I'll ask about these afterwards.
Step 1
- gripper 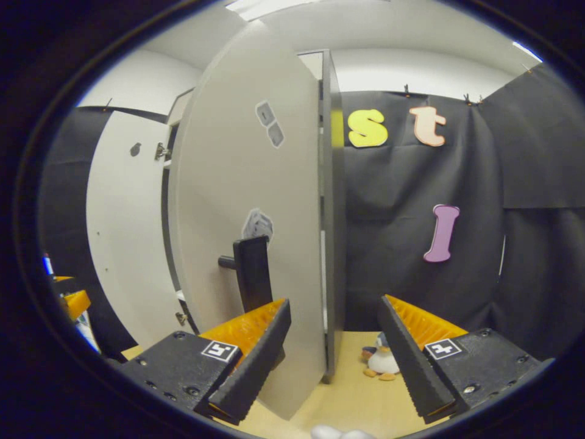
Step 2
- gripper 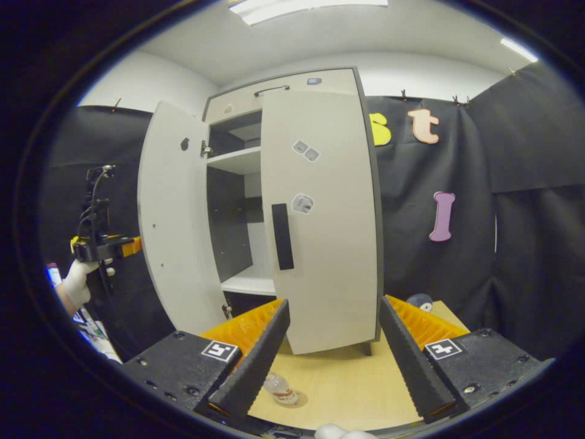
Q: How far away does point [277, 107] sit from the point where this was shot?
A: 397 millimetres
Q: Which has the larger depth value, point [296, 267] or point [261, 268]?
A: Point [261, 268]
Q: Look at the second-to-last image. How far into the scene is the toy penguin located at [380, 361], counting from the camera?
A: 430 millimetres
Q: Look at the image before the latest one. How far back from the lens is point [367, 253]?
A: 854 millimetres
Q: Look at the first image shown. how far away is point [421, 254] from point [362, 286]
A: 341 millimetres
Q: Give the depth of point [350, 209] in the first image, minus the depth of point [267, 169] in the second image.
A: 474 millimetres
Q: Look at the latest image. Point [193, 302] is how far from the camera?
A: 448 millimetres
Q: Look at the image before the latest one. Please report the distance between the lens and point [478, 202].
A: 607 millimetres
